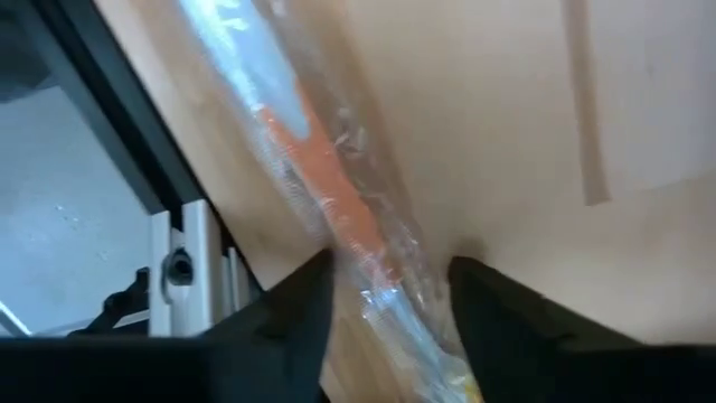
Question: In gripper coordinates, how is the wrapper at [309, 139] offset from the fingertips?
Answer: Move 0.9 inches left, 1.6 inches up and 0.5 inches back.

